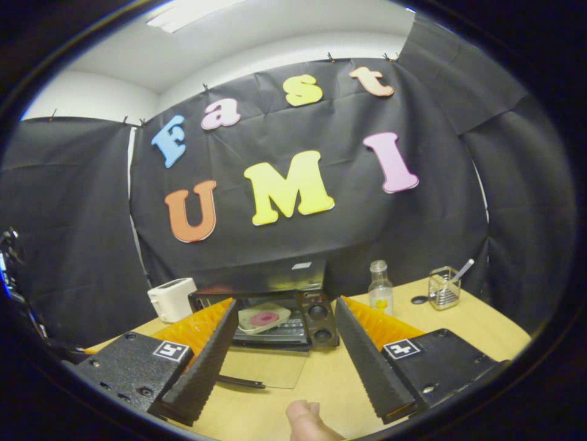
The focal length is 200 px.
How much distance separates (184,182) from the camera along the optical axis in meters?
0.901

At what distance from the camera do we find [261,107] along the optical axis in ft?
2.807

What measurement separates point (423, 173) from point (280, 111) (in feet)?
2.408

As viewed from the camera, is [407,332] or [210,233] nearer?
[407,332]

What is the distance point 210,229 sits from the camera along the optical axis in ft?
2.859

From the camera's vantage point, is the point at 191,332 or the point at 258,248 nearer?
the point at 191,332

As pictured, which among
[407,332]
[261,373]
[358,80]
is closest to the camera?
[407,332]

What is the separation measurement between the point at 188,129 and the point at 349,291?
49.28 inches

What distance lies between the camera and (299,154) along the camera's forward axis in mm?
813

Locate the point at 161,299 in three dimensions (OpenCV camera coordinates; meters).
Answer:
(-0.502, 0.343, 0.576)

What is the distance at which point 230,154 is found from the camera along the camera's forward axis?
0.869m

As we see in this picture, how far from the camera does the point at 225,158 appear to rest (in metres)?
0.873

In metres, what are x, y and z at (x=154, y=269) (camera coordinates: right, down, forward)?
(-0.820, 0.325, 0.931)

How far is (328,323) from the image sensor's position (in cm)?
34.8

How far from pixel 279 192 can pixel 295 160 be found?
172mm

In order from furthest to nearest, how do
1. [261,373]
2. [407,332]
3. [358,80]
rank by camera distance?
[358,80]
[261,373]
[407,332]

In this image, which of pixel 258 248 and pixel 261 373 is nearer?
pixel 261 373

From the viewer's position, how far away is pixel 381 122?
74.3 centimetres

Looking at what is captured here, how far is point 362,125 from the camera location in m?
0.761

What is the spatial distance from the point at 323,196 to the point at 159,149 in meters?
1.019

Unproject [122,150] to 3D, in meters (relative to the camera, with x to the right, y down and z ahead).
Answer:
(-1.049, -0.502, 0.807)

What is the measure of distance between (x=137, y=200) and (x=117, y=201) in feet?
0.657

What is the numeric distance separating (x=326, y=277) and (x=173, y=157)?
1026 mm
